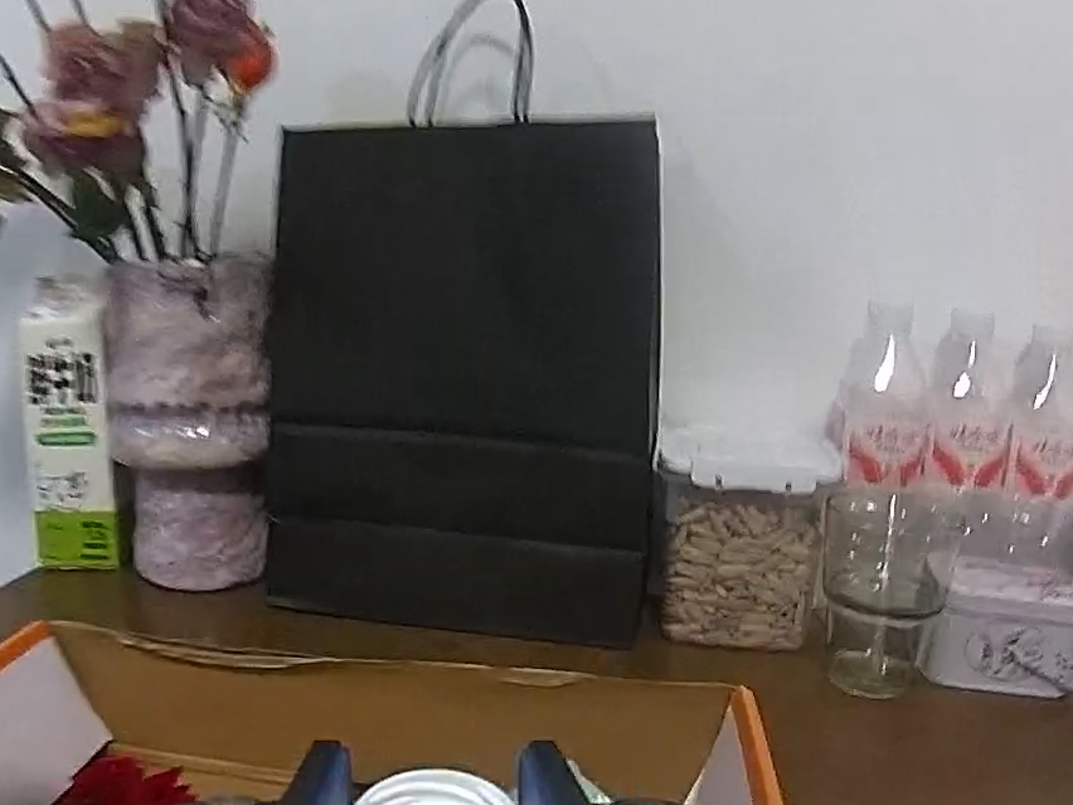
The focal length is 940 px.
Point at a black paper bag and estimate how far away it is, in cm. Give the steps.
Location: (464, 387)
Edge pixels: (458, 630), (467, 125)
Span in pixels = sqrt((467 - 458)**2 + (630 - 125)**2) = 505 px
Physical span ~ 32.6 cm
Distance from the camera = focal length * physical span / span in pixels = 940 * 32.6 / 505 = 60.7 cm
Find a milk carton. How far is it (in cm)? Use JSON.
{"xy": [68, 439], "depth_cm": 69.3}
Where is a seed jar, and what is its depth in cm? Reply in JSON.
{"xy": [743, 551], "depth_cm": 56.3}
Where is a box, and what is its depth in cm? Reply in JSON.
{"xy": [749, 766], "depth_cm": 32.4}
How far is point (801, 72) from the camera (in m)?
0.561
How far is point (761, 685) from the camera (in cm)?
53.7
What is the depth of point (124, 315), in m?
0.626
